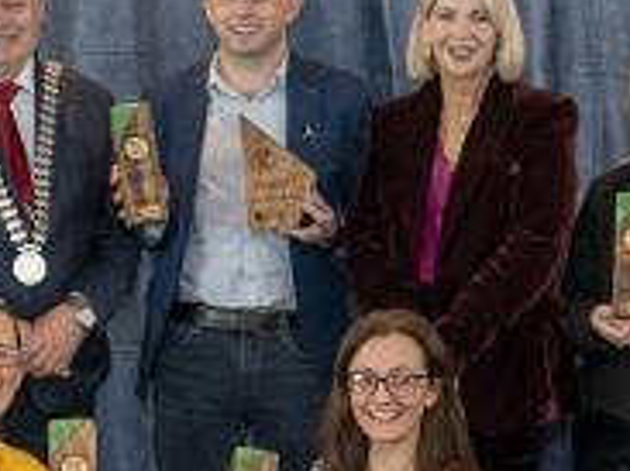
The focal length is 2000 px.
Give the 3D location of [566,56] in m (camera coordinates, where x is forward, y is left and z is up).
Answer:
(4.54, -0.56, 0.40)

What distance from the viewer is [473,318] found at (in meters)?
3.64

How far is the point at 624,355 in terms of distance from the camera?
372 cm

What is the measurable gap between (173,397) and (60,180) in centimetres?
47

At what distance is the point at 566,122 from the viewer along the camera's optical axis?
12.2 ft

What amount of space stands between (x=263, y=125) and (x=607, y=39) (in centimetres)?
106

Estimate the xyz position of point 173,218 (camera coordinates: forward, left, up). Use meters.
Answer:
(3.80, 0.27, 0.03)

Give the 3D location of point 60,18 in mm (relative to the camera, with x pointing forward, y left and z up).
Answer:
(4504, 572, 486)

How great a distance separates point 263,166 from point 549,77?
112cm

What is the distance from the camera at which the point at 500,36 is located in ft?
12.2

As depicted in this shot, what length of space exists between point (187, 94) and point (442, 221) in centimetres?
55

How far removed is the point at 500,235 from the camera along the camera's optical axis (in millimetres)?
3707

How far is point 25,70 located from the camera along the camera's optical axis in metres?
3.85

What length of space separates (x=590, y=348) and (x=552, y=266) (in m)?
0.19

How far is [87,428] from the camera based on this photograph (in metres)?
3.35

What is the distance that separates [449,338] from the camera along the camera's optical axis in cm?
363

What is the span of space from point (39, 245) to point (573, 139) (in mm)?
1011

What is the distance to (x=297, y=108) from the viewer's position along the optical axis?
151 inches
